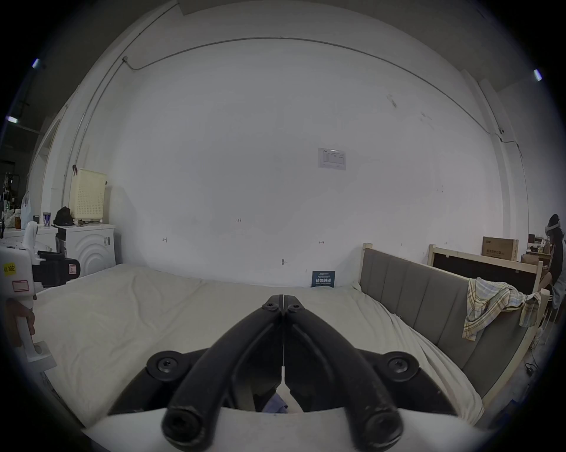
the point at [275, 223] depth value: 118 centimeters
the point at [261, 101] camera depth: 115 centimeters
distance camera to the point at [279, 89]: 115 centimeters
the point at [229, 242]–the point at [204, 220] distance: 25 centimeters
